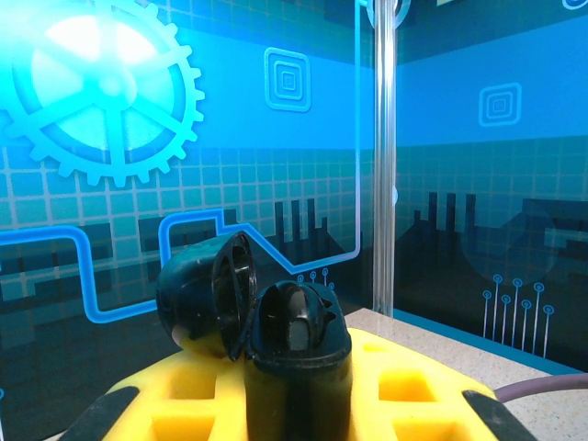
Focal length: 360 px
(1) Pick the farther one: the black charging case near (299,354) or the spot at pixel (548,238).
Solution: the spot at pixel (548,238)
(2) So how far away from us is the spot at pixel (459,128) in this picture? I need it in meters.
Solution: around 0.744m
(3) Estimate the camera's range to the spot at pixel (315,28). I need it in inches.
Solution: around 28.9in
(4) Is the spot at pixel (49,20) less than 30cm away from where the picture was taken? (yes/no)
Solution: no
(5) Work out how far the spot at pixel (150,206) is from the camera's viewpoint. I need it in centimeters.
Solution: around 56.3cm
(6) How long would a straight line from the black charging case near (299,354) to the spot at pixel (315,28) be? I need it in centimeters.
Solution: around 79.5cm
